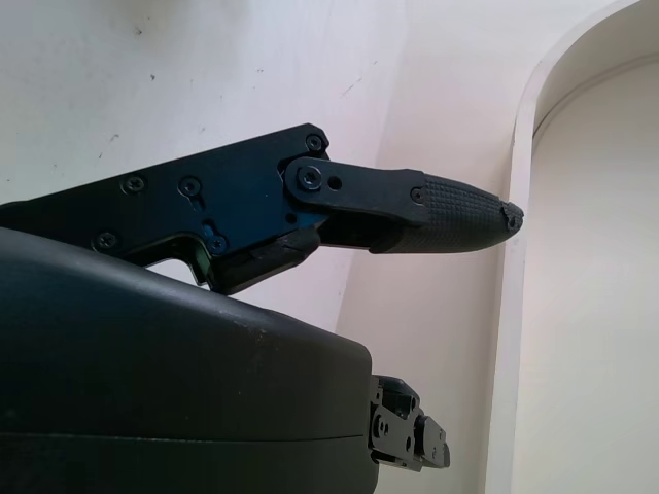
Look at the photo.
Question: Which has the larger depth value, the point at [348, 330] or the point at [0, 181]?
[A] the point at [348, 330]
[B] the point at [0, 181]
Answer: A

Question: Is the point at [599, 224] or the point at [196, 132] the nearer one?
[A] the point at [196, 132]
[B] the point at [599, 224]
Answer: A

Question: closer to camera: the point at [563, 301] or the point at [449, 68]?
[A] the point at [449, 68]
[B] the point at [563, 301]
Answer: B

